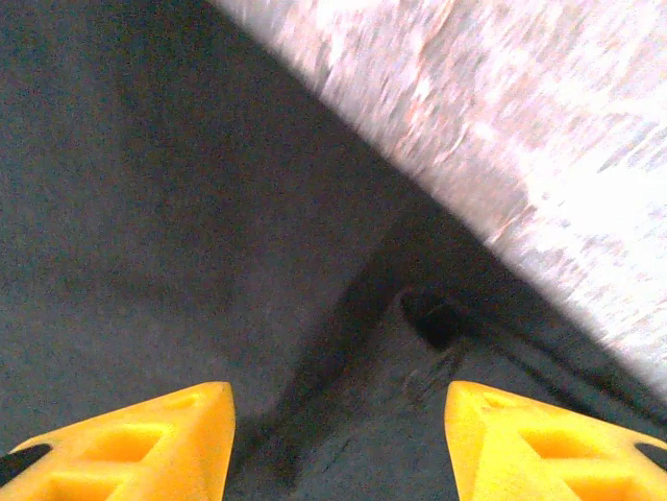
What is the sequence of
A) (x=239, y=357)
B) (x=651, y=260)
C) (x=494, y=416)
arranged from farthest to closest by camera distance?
(x=239, y=357) > (x=651, y=260) > (x=494, y=416)

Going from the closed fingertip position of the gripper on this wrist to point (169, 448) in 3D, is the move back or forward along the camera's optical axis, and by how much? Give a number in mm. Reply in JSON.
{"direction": "back", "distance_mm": 30}

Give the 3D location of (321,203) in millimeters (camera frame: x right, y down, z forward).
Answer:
(-4, -11, 100)

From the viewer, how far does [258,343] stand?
4.77 inches

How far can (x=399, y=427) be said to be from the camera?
116mm

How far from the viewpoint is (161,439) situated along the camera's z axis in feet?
0.22

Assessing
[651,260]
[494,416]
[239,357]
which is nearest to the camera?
[494,416]

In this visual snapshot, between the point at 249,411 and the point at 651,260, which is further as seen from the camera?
the point at 249,411

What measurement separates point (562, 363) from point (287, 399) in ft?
0.26

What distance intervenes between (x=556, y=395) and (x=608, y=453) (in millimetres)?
49

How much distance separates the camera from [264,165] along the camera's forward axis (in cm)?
9.8

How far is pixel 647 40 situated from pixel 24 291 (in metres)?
0.17

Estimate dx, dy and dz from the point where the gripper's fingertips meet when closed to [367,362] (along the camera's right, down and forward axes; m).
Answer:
(0.008, -0.003, 0.019)

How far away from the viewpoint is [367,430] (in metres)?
0.12

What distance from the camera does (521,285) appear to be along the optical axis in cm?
10.1

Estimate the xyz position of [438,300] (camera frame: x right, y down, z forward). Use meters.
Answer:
(0.026, 0.014, 0.106)

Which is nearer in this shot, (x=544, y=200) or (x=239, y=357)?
(x=544, y=200)

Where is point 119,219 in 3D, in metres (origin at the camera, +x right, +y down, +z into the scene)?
(-0.060, -0.008, 0.111)

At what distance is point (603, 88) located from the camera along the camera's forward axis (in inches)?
3.19

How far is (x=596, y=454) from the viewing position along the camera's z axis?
0.06m

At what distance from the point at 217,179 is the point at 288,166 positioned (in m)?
0.02

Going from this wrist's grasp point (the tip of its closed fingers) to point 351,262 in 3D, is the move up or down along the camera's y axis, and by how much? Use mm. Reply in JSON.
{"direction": "up", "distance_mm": 31}

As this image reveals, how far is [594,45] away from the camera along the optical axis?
7.8 cm

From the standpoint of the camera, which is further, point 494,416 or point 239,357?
point 239,357

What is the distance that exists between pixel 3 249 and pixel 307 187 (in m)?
0.10

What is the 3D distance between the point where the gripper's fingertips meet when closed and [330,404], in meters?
0.03
